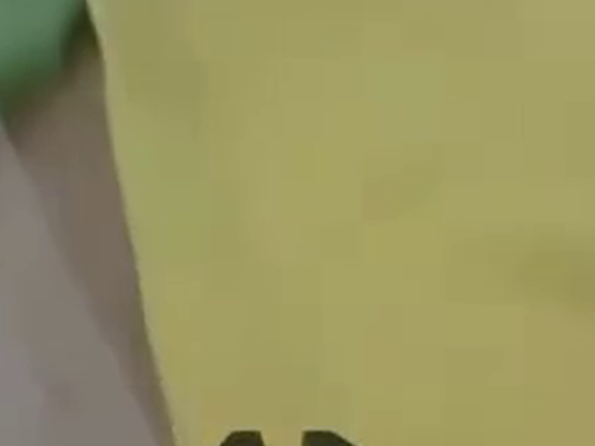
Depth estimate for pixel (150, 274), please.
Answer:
0.226 m
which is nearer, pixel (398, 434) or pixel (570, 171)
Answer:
pixel (398, 434)
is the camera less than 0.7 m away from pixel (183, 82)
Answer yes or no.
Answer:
yes
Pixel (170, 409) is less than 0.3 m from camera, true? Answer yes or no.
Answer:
yes
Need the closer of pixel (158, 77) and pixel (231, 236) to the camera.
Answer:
pixel (231, 236)
